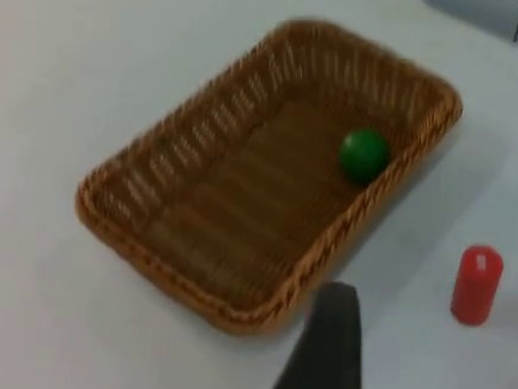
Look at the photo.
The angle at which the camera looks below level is 50°.
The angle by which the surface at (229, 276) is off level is 0°.
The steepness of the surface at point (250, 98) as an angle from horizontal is 75°.
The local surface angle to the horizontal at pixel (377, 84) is 75°.
